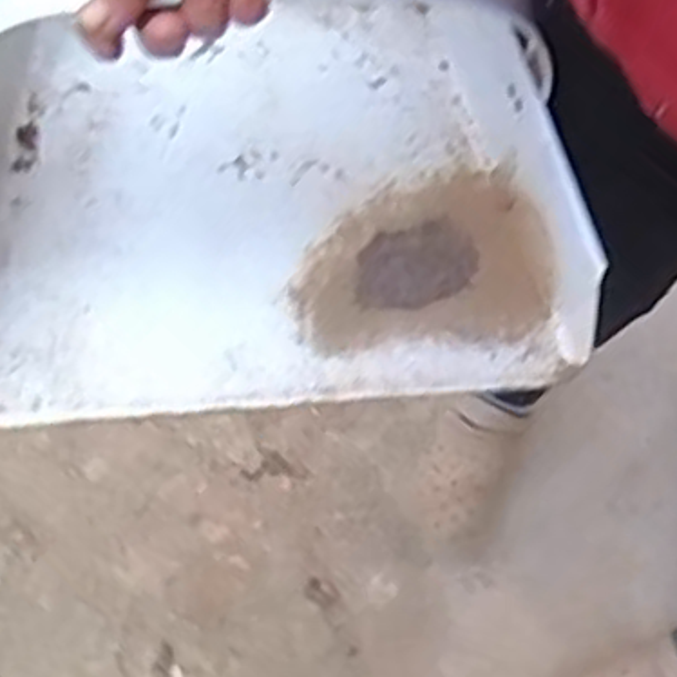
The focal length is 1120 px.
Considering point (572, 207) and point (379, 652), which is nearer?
point (572, 207)

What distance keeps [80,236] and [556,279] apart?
230 millimetres

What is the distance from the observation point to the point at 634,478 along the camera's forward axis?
1158 mm

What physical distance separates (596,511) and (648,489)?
6.0 centimetres

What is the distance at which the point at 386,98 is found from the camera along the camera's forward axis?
2.046ft

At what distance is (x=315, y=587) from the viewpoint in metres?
1.189

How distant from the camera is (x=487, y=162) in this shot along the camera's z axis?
59.8cm

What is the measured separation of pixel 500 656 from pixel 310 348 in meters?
0.684

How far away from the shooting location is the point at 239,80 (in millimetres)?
624

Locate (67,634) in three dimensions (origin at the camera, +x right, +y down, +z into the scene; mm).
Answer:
(-288, 316, 1243)

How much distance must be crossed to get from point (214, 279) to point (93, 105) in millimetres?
135

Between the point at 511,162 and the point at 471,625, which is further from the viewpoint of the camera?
the point at 471,625

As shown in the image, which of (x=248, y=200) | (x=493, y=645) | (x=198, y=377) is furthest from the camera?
(x=493, y=645)

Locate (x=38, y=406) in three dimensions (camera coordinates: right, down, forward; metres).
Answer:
(-0.126, 0.028, 0.487)

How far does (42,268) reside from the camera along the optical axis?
534 mm

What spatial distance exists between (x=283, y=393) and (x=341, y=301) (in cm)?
5.9

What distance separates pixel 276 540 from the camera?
122.0 centimetres

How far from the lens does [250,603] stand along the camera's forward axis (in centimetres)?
119.9

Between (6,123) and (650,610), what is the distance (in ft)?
2.630

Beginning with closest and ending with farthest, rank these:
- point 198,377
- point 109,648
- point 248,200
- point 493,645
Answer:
1. point 198,377
2. point 248,200
3. point 493,645
4. point 109,648

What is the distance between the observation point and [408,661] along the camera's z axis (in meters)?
1.134

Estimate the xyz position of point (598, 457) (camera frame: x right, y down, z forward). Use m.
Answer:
(0.273, 0.125, 1.167)

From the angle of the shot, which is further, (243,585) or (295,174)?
(243,585)
